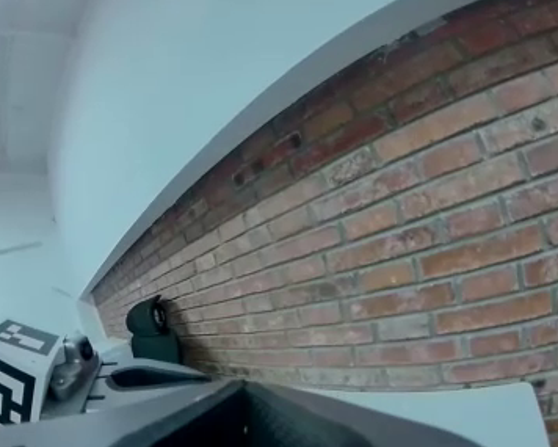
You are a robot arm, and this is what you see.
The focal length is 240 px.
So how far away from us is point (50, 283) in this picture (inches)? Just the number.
64.8

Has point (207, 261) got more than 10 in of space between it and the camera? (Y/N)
Y

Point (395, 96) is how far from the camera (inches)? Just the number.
16.4

